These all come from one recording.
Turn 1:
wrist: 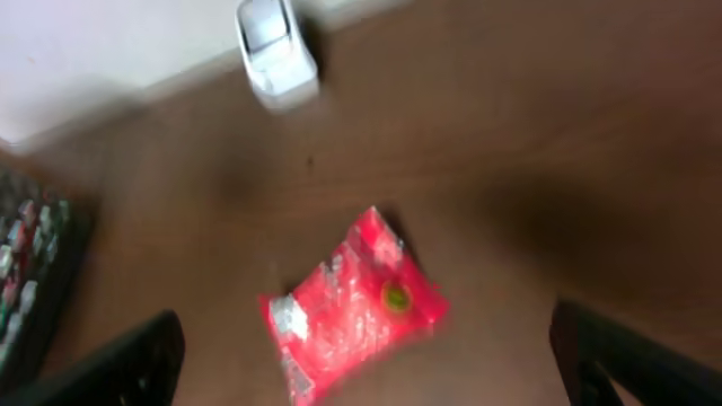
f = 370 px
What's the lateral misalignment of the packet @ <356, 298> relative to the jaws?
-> 0.003 meters left
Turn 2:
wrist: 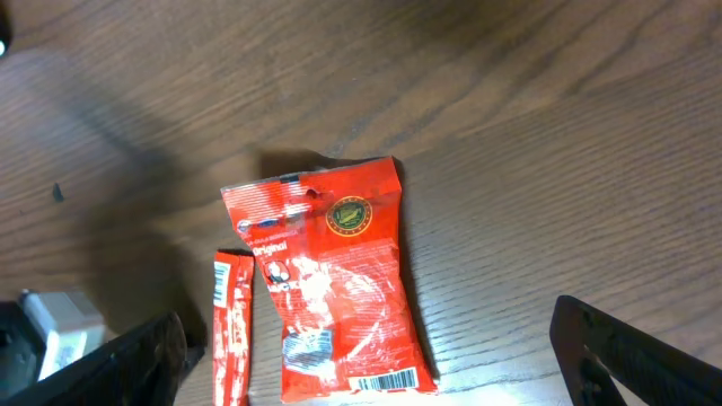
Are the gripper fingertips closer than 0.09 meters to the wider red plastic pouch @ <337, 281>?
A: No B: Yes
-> A: No
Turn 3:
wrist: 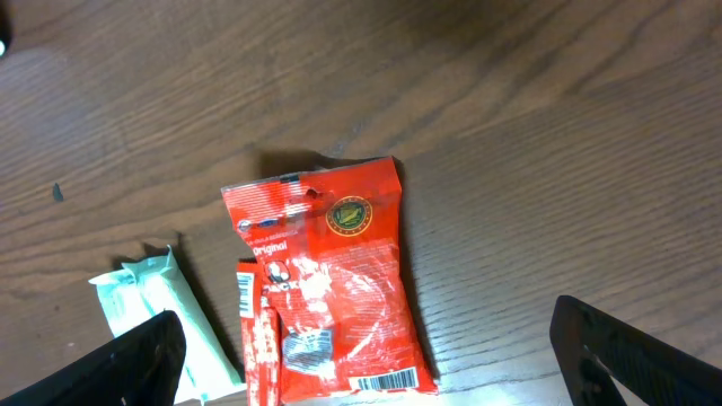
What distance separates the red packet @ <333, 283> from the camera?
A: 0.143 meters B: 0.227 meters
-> B: 0.227 meters
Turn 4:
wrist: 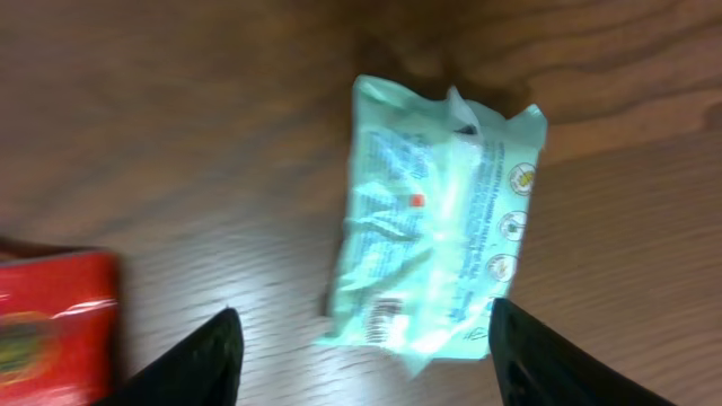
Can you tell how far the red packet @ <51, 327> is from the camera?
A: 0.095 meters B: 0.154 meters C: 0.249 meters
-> B: 0.154 meters
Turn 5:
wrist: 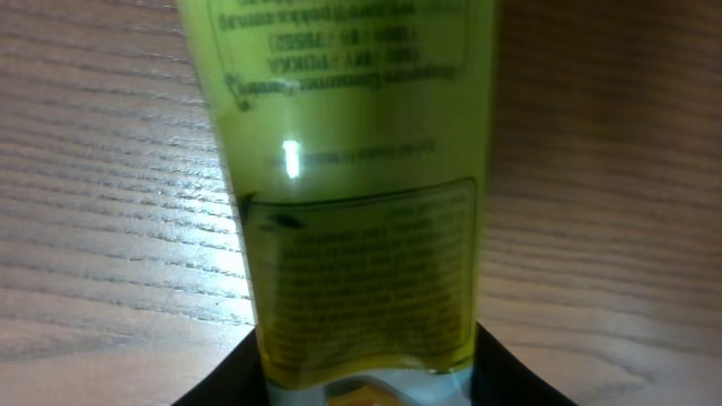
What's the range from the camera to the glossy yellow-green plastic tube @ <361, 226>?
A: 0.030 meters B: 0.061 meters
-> B: 0.061 meters
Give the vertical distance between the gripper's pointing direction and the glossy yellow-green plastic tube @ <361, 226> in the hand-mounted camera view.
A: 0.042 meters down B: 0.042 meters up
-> B: 0.042 meters up
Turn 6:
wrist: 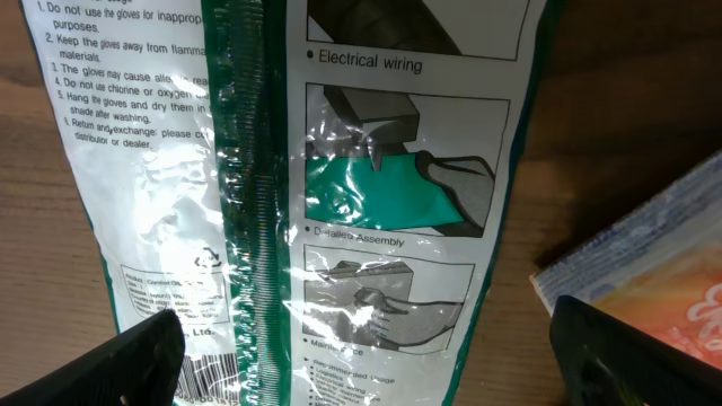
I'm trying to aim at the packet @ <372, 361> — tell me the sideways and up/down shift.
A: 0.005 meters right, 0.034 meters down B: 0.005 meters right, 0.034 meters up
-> A: 0.005 meters right, 0.034 meters down
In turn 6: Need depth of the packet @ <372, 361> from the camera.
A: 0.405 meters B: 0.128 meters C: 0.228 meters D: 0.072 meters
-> B: 0.128 meters
